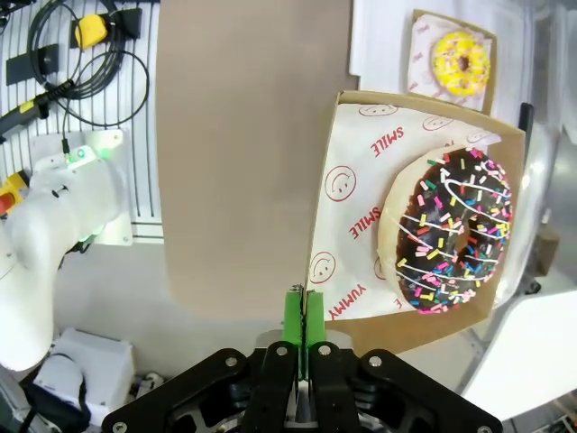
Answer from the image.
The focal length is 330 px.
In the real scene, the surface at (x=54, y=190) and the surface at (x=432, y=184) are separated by 49.6 centimetres, point to point.
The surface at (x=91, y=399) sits 127.7 centimetres from the camera.
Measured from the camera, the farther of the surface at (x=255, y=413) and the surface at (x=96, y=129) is the surface at (x=96, y=129).
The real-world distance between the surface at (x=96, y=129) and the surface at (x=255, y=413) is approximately 62.8 centimetres.
